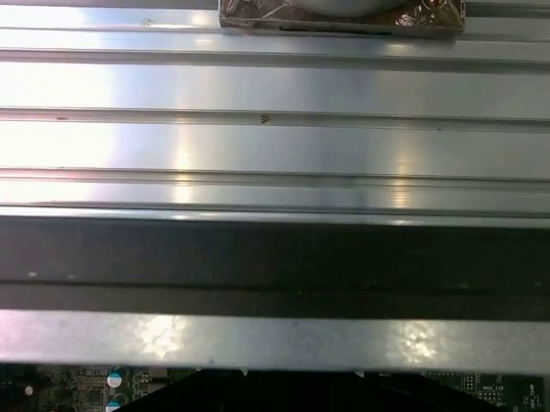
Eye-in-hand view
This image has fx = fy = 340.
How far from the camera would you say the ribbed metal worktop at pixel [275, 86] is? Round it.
About 23 centimetres
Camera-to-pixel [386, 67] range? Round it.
About 23 centimetres
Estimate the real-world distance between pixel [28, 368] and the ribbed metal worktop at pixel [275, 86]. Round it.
About 22 centimetres
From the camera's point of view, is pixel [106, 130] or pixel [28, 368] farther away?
Pixel [106, 130]
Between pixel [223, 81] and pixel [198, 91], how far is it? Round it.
About 2 centimetres
